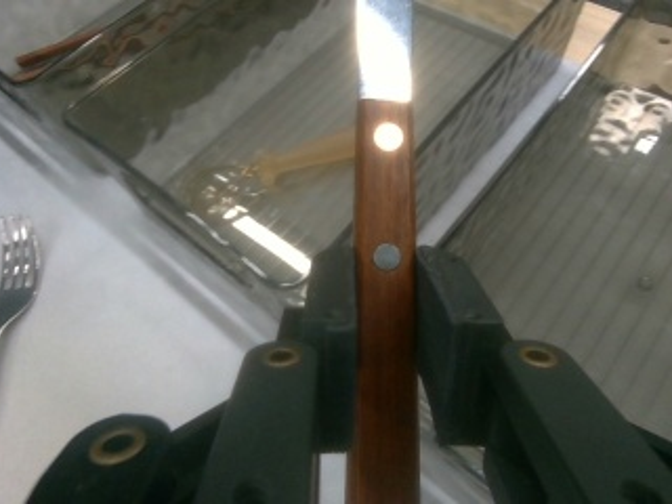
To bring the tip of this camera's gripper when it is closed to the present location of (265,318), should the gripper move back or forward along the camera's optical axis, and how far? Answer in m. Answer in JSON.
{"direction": "forward", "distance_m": 0.129}

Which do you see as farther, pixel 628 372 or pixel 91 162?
pixel 91 162

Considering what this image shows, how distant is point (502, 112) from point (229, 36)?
6.45 inches

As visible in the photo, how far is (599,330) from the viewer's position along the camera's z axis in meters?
0.22

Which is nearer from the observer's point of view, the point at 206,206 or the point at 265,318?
the point at 265,318

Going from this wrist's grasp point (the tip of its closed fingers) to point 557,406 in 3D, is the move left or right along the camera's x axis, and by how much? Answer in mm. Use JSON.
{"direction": "right", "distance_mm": 17}

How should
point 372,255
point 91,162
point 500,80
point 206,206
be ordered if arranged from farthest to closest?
point 91,162
point 206,206
point 500,80
point 372,255

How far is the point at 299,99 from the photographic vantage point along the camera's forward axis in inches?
12.26

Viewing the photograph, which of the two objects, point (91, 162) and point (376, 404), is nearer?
point (376, 404)

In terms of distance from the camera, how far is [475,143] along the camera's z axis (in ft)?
0.80

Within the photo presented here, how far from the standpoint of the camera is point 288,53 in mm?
315

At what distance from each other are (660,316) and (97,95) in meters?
0.30

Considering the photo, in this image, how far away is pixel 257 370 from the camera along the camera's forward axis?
6.5 cm

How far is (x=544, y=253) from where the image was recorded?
0.24 metres

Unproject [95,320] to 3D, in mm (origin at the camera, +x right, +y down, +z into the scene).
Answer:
(-131, 37, 251)

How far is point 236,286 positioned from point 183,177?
0.284 ft

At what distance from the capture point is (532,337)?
219mm

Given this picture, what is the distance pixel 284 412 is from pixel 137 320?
0.22 meters

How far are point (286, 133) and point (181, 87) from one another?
69 mm

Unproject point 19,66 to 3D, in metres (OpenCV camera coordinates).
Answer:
(-0.246, -0.145, 0.357)

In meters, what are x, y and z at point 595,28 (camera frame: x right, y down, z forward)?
(0.178, -0.153, 0.307)

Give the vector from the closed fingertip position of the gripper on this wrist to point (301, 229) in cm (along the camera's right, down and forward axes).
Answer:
(-3.0, -1.9, 15.0)

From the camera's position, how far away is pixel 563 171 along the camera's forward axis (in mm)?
261

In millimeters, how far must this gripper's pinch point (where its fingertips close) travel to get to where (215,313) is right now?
155

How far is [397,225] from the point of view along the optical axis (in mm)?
92

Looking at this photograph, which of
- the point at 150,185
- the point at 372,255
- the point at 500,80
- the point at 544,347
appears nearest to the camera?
the point at 544,347

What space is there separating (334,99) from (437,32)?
9.6cm
